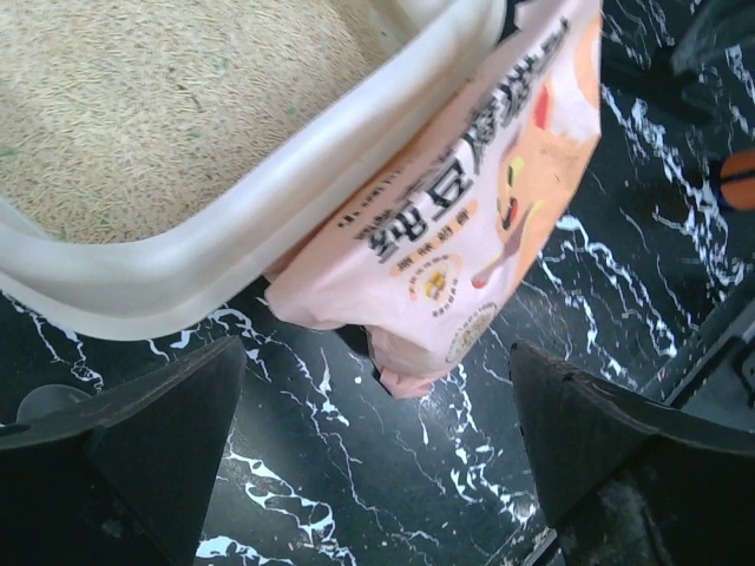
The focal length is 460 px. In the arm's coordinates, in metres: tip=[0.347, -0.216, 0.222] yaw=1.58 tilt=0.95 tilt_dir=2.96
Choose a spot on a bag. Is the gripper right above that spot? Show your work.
Bag: at (426, 254)
Where the gripper would land: (303, 328)
Error right in the image: about 0.042 m
Error up in the image: about 0.040 m
Image right, in the arm's axes = (cos(yaw), sin(yaw)) = (cos(1.58), sin(1.58)) = (-0.009, 1.000)
Image up, in the arm's axes = (-sin(yaw), cos(yaw)) = (-1.000, -0.009)
Move = error right * image right + error up * image up = 0.042 * (-0.009, 1.000) + 0.040 * (-1.000, -0.009) = (-0.040, 0.042) m
Goal = tip + move = (0.347, -0.216) + (-0.040, 0.042) = (0.307, -0.174) m
Distance to move = sqrt((-0.040)^2 + 0.042^2) = 0.058 m
Lined up (within 0.02 m)? 0.058 >= 0.02, so no
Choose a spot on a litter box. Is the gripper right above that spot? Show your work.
Litter box: at (148, 288)
Where the gripper would land: (303, 328)
Error right in the image: about -0.083 m
Error up in the image: about 0.020 m
Image right, in the arm's axes = (cos(yaw), sin(yaw)) = (cos(1.58), sin(1.58)) = (-0.009, 1.000)
Image up, in the arm's axes = (-sin(yaw), cos(yaw)) = (-1.000, -0.009)
Move = error right * image right + error up * image up = -0.083 * (-0.009, 1.000) + 0.020 * (-1.000, -0.009) = (-0.019, -0.083) m
Goal = tip + move = (0.347, -0.216) + (-0.019, -0.083) = (0.328, -0.299) m
Distance to move = sqrt((-0.019)^2 + (-0.083)^2) = 0.085 m
Lined up (within 0.02 m)? 0.085 >= 0.02, so no
